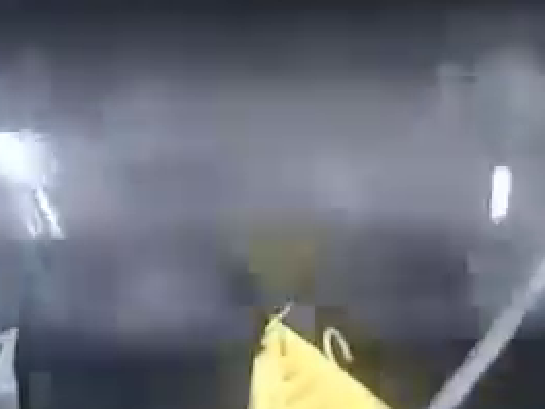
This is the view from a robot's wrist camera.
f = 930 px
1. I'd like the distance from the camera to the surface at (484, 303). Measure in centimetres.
Estimated at 16.6 cm.
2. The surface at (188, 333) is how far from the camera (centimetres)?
About 16.3 cm.
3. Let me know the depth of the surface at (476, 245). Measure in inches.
It's about 6.4 in away.
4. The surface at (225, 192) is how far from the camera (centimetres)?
The camera is 15.9 cm from the surface at (225, 192).
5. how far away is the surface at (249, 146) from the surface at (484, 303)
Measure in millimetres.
48 mm or so.
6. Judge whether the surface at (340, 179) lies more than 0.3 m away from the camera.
no
